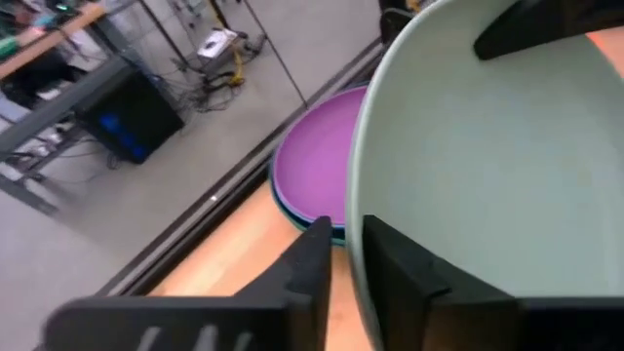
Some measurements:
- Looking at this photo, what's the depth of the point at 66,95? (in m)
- 2.134 m
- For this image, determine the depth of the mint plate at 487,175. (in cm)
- 15.4 cm
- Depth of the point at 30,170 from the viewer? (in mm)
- 2561 mm
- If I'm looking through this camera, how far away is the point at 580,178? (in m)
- 0.167 m
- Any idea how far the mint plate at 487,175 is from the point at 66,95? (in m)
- 2.723 m
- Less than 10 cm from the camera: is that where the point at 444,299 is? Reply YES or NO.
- YES
